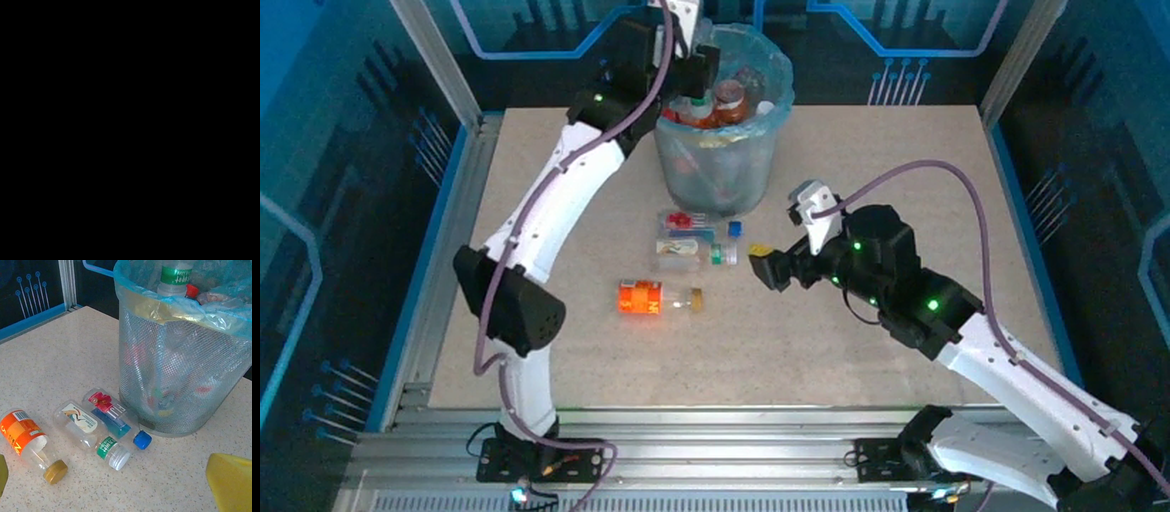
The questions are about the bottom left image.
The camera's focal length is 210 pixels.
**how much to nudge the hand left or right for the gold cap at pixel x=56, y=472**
Best guess: 0.080 meters to the left.

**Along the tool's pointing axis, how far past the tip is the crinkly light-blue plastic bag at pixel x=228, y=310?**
0.147 meters ahead.

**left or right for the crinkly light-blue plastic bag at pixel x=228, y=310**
Pretty sure it's right.

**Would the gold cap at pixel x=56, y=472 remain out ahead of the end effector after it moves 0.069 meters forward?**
Yes.

